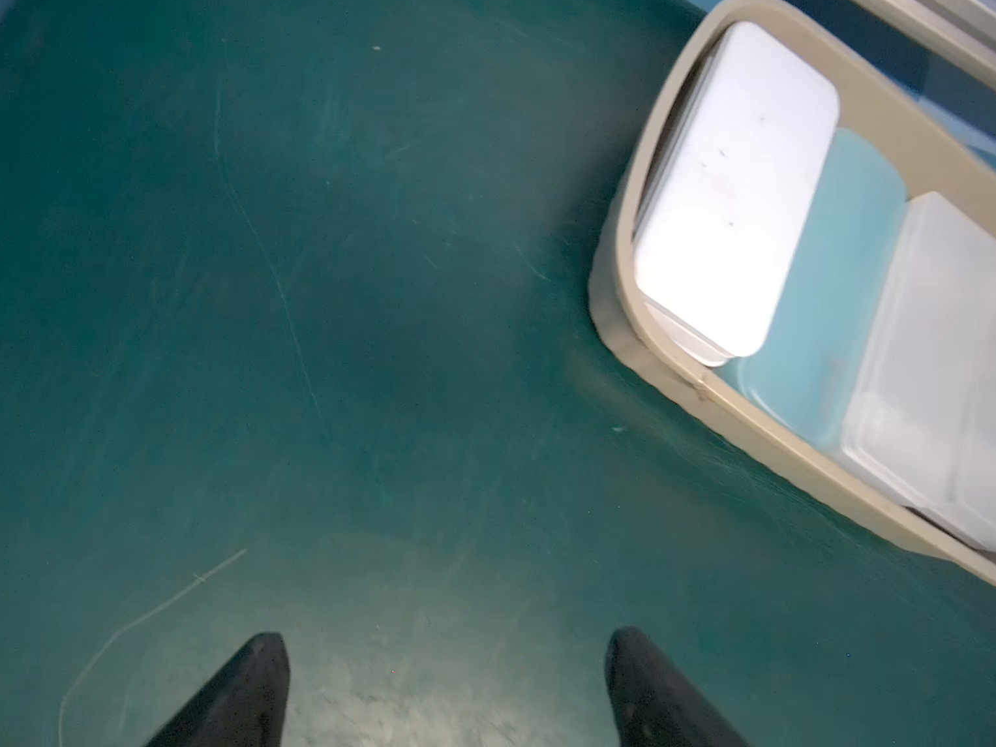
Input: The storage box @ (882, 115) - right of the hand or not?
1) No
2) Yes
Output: 2) Yes
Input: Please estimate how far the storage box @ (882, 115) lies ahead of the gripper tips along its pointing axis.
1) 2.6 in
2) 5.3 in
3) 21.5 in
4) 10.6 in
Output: 4) 10.6 in
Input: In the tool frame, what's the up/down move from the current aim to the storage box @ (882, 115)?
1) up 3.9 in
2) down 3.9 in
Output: 1) up 3.9 in
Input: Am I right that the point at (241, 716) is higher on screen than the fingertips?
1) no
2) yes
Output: 1) no
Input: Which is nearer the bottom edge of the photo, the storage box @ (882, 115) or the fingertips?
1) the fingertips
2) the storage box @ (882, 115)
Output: 1) the fingertips
